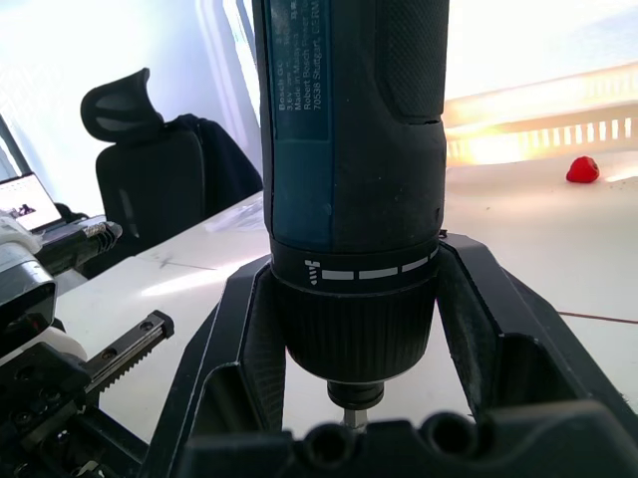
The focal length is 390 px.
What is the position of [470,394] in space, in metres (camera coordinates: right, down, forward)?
(0.029, 0.030, 0.075)

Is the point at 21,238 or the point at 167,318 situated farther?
the point at 167,318

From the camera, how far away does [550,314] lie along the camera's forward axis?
0.065m

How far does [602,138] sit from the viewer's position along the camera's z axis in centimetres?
37.2

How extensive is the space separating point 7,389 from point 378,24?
165 millimetres

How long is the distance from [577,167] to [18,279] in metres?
0.520

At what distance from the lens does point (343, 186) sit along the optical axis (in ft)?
0.233

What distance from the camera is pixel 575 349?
0.061 metres

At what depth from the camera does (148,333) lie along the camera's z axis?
177 millimetres

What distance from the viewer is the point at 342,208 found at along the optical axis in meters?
0.072

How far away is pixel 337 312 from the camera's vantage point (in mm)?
79

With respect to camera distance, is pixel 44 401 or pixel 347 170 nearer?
pixel 347 170

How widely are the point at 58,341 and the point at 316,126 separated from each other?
0.155m

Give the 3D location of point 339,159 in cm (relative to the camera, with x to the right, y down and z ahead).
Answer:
(0.3, -1.4, 7.0)

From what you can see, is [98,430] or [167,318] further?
[167,318]

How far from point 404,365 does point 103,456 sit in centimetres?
11.7

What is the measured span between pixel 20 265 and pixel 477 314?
0.133m

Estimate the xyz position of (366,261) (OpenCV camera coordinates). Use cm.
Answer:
(0.8, 0.4, 7.5)

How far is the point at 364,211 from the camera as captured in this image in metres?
0.072

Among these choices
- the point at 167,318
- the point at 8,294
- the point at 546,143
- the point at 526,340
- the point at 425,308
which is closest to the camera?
the point at 526,340

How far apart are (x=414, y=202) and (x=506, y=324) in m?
0.027

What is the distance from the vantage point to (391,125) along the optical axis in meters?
0.069

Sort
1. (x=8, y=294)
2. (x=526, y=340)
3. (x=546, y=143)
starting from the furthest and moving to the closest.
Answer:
(x=546, y=143)
(x=8, y=294)
(x=526, y=340)
